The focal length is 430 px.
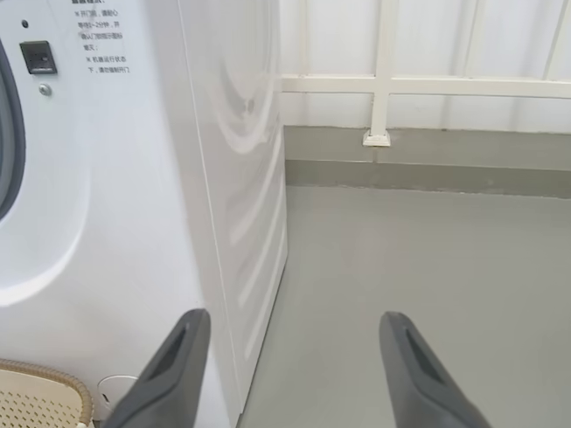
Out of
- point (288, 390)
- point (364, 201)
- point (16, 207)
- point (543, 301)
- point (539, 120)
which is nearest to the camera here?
point (16, 207)

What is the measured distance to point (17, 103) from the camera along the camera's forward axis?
32.2 centimetres

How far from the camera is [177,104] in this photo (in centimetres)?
30.2

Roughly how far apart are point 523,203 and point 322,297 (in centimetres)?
52.3

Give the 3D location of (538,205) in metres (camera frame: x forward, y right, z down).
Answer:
(0.918, 0.536, -0.017)

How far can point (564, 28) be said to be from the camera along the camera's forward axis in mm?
921

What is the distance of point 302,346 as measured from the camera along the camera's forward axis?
623 millimetres

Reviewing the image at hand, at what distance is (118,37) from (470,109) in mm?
1020

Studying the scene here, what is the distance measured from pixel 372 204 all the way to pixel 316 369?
17.95 inches

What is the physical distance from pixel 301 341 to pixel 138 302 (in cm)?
31.1

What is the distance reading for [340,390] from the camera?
0.554 metres

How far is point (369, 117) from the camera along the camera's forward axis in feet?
3.681

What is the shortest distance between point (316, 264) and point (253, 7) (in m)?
0.454

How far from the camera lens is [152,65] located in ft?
0.900

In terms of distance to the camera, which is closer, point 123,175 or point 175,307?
point 123,175

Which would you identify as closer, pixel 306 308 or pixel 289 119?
pixel 306 308

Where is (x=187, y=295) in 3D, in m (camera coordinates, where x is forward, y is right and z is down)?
(0.370, -0.085, 0.072)

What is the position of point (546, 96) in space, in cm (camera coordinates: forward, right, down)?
(96.2, 57.2, -25.7)

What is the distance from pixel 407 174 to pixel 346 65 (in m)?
0.288

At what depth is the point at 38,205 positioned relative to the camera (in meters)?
0.367

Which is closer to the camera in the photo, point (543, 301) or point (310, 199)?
point (543, 301)

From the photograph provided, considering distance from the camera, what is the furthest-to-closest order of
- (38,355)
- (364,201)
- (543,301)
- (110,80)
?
(364,201) → (543,301) → (38,355) → (110,80)

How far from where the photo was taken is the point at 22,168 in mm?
352
